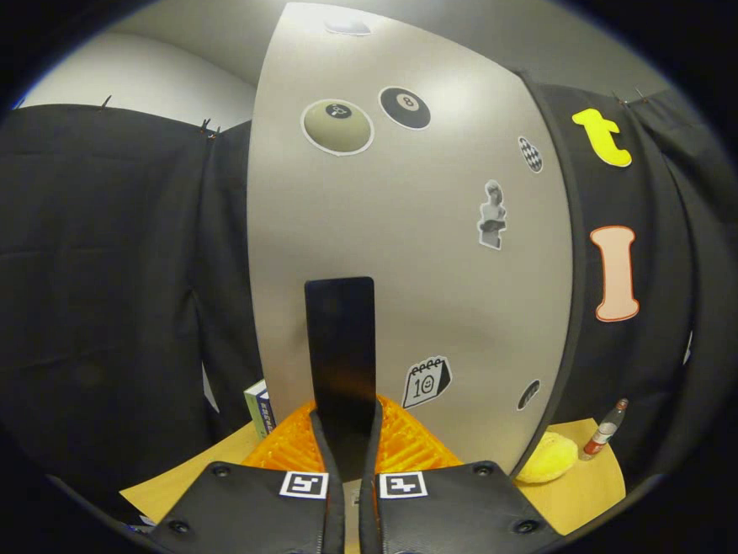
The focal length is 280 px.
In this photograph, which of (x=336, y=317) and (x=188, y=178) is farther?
(x=188, y=178)

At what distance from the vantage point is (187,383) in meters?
0.740

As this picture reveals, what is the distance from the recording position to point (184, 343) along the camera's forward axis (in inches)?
29.89

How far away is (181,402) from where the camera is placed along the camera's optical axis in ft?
2.308

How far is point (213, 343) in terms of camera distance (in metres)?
0.811

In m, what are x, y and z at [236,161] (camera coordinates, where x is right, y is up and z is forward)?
(-0.440, 0.457, 0.782)

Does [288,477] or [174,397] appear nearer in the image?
[288,477]

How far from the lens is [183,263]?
784 mm

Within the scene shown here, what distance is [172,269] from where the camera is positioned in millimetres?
751

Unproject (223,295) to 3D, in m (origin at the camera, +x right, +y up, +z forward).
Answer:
(-0.467, -0.066, 0.799)

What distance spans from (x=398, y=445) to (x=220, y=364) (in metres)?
0.930

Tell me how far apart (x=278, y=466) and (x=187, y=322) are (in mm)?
927

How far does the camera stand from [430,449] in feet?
0.281

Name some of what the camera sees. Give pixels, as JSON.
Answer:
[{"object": "light cabinet door", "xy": [400, 245]}]

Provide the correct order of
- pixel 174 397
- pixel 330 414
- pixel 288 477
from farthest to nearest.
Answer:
pixel 174 397 → pixel 330 414 → pixel 288 477

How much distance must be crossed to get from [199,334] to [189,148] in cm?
80.4

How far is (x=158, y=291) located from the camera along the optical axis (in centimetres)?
70.5

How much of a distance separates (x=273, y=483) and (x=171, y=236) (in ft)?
3.159
